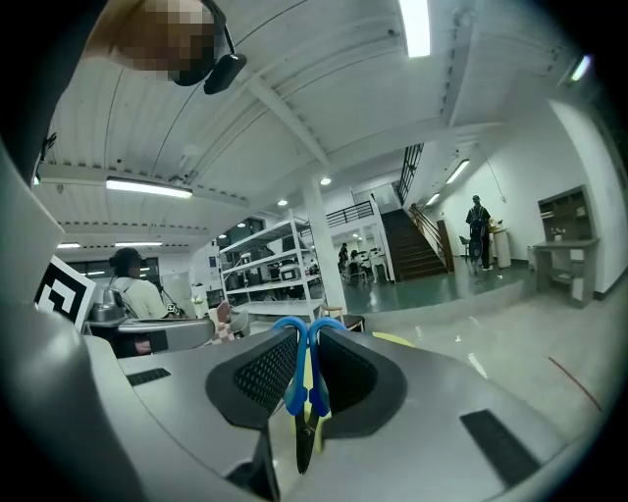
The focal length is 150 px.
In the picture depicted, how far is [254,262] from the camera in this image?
219.8 cm

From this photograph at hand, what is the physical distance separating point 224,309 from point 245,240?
51.87 inches

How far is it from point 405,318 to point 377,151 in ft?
7.85

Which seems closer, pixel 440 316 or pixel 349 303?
pixel 440 316

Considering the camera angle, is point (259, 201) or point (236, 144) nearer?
point (236, 144)

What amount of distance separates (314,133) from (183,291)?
5.55 metres

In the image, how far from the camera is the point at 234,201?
101.13 inches

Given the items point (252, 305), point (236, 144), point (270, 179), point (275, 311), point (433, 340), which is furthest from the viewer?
point (252, 305)

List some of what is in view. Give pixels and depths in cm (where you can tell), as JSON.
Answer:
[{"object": "white shirt", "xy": [137, 290]}, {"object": "dark staircase", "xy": [416, 246]}, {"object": "white square column", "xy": [319, 246], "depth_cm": 222.8}, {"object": "distant person", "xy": [476, 228]}]

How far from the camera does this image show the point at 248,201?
2.82m

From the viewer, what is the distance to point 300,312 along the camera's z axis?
6.214ft

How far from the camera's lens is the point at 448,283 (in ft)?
6.73

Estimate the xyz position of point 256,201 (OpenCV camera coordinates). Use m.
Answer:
(-1.097, -1.060, 2.749)

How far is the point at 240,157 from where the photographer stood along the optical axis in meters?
1.72

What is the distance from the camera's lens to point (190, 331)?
4.45 inches

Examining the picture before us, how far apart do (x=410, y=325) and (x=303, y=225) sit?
7.054ft

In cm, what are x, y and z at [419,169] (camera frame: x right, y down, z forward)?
(255.0, -203.3, 276.6)

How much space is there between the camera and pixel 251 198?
2819 millimetres
